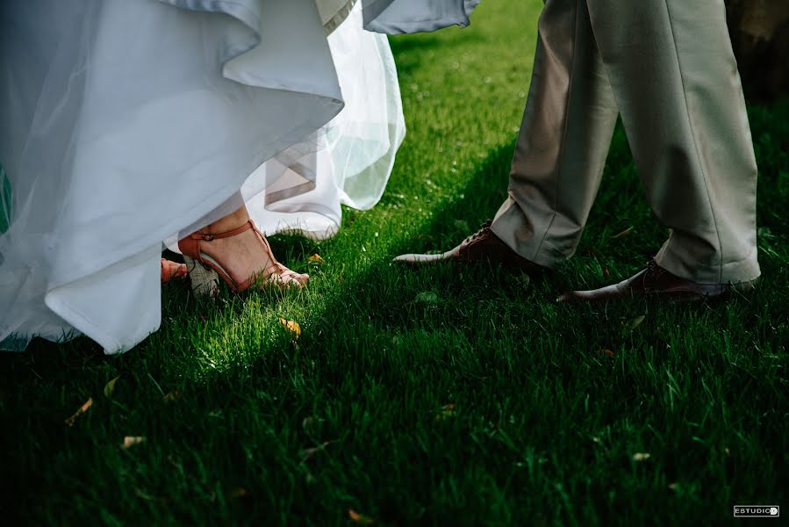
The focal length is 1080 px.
The pink high heel sandal at <216, 270> appears at a camera distance of 1.6 m.
In terms of distance to the camera, between point <574, 441> and the brown leather dress shoe at <653, 288> the larger belongs to the brown leather dress shoe at <653, 288>.
The sandal ankle strap at <222, 234> appears at a camera distance of 1.6 m.
In the real scene, the brown leather dress shoe at <653, 288> and the sandal ankle strap at <222, 234> are separated by 0.6 m, point to point.
As for point <302, 421> and point <552, 158>, the farther away is point <552, 158>.
